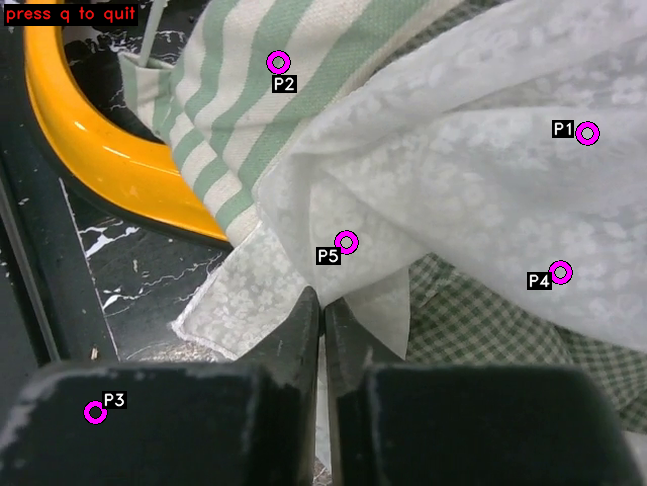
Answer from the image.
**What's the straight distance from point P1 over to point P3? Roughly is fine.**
~91 millimeters

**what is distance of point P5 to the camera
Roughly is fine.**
~116 millimeters

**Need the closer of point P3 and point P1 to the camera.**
Point P3

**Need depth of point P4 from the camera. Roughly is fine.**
~88 millimeters

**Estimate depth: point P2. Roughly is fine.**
~105 millimeters

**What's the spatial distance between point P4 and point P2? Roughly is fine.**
~87 millimeters

